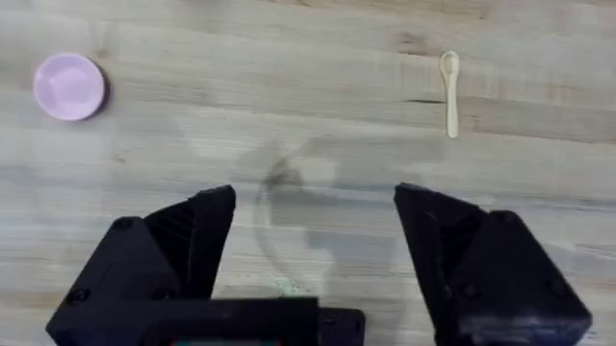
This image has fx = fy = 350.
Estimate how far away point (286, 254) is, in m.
0.448
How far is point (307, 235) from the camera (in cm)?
44.9
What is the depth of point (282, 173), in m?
0.444
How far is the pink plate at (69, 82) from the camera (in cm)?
39.5
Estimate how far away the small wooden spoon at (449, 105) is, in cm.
45.4
